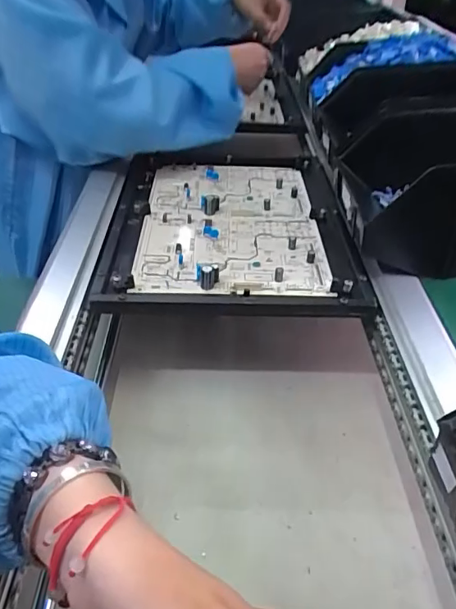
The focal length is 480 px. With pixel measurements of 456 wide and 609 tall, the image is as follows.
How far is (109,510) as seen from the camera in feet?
0.695

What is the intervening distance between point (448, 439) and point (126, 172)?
0.514 metres

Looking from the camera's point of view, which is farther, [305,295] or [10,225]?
[10,225]

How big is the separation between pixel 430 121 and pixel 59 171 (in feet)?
1.543

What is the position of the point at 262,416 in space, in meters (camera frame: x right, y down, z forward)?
(0.033, 0.109, 0.465)

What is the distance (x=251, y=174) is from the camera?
0.674 meters

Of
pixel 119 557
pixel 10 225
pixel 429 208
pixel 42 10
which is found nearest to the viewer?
pixel 119 557

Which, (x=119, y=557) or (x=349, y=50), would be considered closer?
(x=119, y=557)

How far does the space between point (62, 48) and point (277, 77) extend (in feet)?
2.335

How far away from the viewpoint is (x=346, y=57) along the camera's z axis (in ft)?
2.513

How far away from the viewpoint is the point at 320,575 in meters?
0.358

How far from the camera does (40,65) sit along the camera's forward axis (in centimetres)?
56.3

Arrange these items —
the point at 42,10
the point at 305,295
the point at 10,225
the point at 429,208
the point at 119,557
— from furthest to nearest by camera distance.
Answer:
the point at 10,225
the point at 42,10
the point at 305,295
the point at 429,208
the point at 119,557

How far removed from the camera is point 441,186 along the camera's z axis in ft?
1.287

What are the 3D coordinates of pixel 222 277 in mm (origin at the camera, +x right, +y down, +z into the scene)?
(-5, -27, 474)

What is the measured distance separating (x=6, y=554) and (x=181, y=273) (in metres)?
0.297

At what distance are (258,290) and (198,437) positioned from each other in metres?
0.151

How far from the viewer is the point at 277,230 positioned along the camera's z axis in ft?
1.814

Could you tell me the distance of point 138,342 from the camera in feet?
1.700

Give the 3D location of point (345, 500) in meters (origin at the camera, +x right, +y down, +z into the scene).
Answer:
(0.100, 0.167, 0.407)

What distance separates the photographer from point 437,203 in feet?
1.333

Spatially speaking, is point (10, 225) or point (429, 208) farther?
point (10, 225)

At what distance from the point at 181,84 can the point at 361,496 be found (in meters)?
0.551
